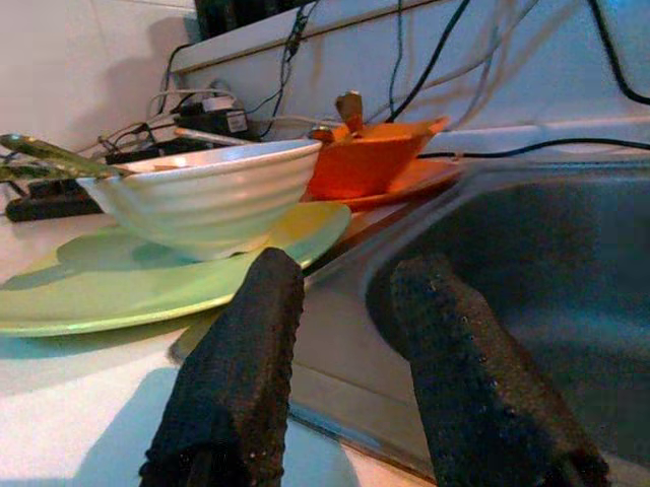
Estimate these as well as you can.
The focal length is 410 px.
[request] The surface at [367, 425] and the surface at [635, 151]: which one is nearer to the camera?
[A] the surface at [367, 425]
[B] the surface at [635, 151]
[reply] A
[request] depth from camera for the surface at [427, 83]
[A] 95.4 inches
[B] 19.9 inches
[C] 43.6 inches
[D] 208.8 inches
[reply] B
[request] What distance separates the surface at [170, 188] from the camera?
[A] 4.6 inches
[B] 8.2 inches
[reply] B
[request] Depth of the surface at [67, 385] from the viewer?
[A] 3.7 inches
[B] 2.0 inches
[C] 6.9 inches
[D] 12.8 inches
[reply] C
